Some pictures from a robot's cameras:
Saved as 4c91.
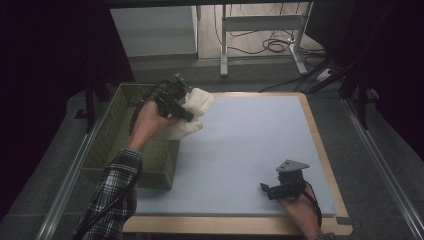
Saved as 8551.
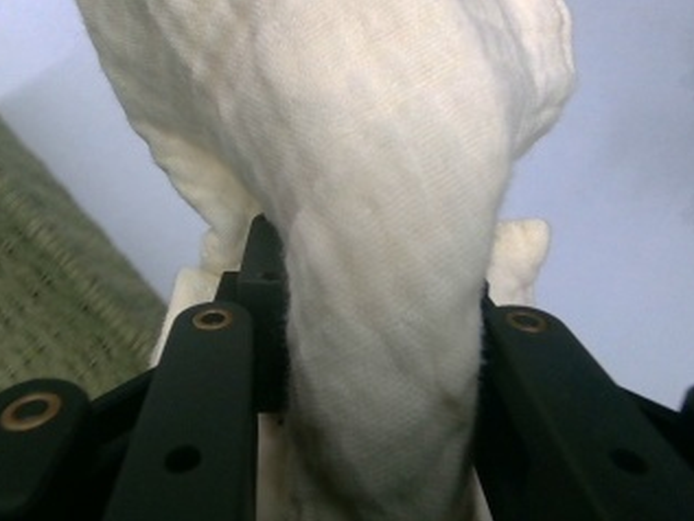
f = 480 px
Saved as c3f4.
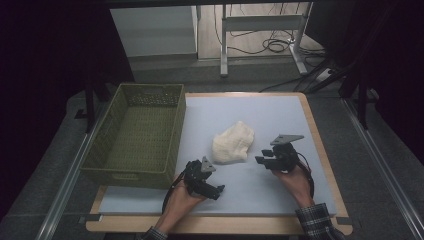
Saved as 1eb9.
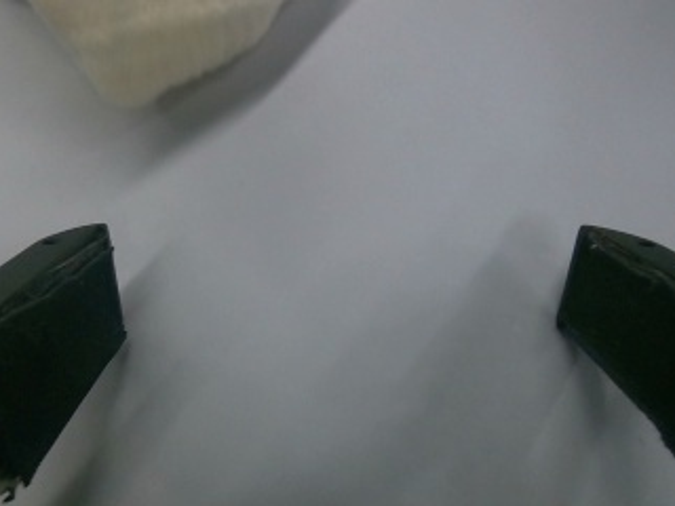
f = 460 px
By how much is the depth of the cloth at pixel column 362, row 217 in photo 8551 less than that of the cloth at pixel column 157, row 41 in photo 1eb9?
1.3 in.
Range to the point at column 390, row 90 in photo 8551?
2.7 in.
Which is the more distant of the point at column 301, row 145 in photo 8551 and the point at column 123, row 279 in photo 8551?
The point at column 123, row 279 in photo 8551.
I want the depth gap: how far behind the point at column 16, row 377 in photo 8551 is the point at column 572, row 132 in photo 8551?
3.0 in.
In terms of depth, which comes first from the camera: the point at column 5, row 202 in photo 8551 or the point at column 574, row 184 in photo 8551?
The point at column 5, row 202 in photo 8551.
